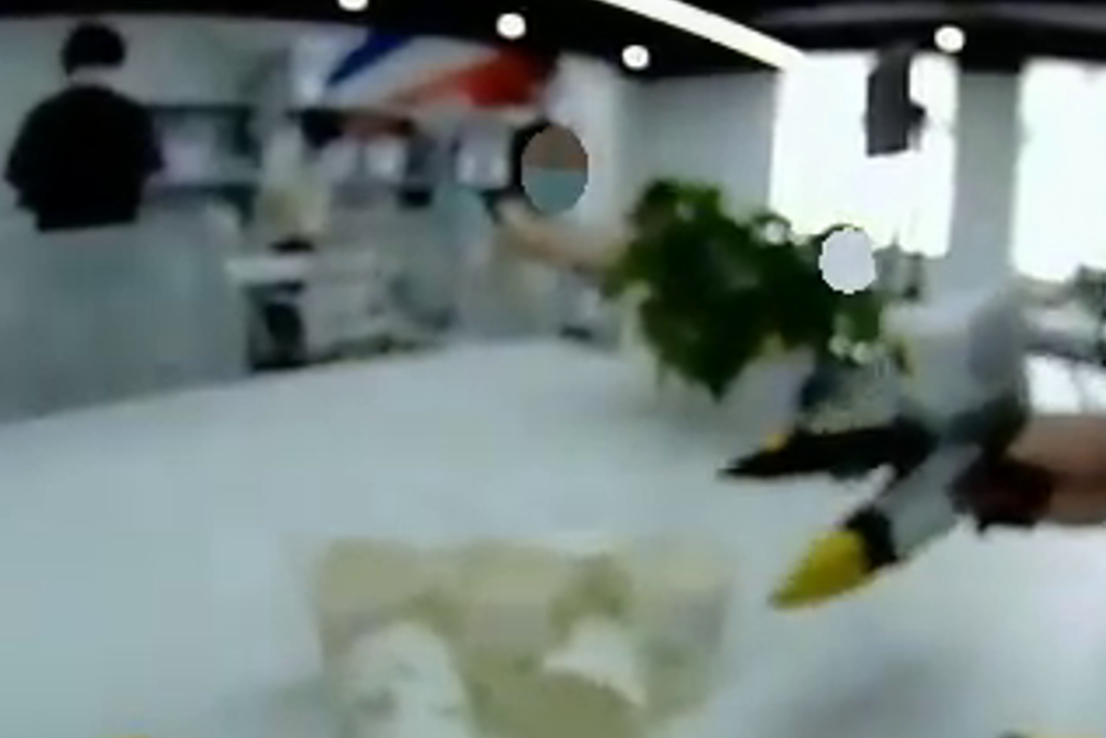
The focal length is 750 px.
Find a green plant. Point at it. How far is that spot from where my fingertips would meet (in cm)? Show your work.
Where the fingertips would meet: pixel (550, 721), depth ≈ 12.4 cm
Green plant: pixel (733, 292), depth ≈ 79.0 cm
Ahead = object depth − fingertip depth = 79.0 − 12.4 = 66.6 cm
Right of the fingertips ≈ 18.6 cm
Down from the fingertips ≈ -20.5 cm
Distance = √(ahead² + right² + down²) = √(66.6² + 18.6² + (-20.5)²) = 72.1 cm
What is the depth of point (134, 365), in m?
0.975
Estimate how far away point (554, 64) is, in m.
5.560
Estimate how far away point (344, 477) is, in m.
0.722
